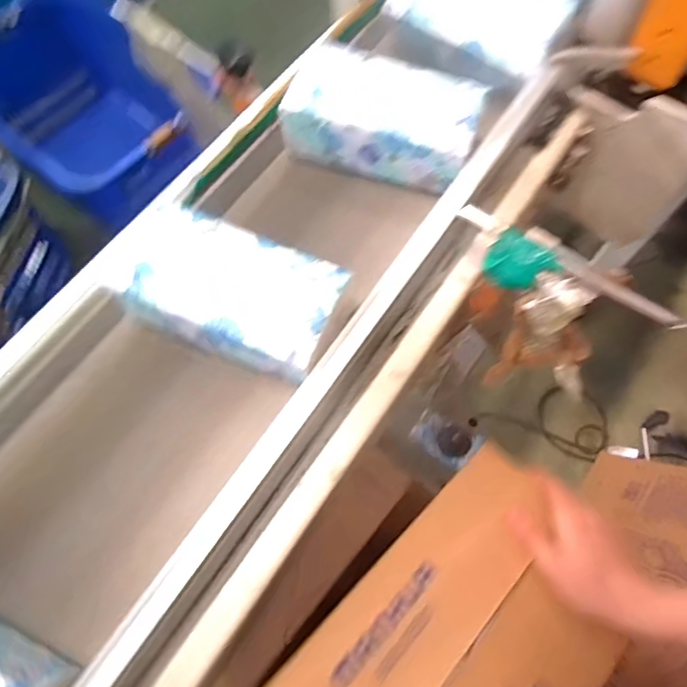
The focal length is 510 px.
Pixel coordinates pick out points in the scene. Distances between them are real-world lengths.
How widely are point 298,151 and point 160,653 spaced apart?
43.6cm

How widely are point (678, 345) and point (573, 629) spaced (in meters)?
1.22

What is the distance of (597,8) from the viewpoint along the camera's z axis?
19.27 inches

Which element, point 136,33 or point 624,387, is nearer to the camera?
point 136,33

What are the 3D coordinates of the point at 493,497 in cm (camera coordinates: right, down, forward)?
(13.3, 13.7, 45.3)

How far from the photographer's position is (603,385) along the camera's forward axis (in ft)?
4.47

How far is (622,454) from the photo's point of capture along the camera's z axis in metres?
1.25

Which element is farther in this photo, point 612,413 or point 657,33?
point 612,413

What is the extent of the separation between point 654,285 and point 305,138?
1.42 m

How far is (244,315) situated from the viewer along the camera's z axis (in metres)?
0.39

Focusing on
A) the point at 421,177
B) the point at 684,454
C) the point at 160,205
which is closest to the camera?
the point at 160,205

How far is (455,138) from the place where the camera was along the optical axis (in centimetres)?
44.4

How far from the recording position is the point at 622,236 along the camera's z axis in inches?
26.35

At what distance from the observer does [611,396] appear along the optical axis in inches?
53.27

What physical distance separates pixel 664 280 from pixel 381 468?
1.23 meters

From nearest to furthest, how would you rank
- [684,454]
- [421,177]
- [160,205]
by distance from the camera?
[160,205]
[421,177]
[684,454]

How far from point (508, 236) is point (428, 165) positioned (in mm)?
103

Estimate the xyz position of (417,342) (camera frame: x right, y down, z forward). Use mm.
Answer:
(66, -1, 452)

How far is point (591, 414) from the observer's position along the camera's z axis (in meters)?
1.34

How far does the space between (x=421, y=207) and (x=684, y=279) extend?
1.37m

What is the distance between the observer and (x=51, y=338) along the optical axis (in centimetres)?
44.0

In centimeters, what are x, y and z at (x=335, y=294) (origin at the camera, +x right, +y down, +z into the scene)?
(-0.6, -3.7, 39.2)

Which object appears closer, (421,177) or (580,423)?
(421,177)
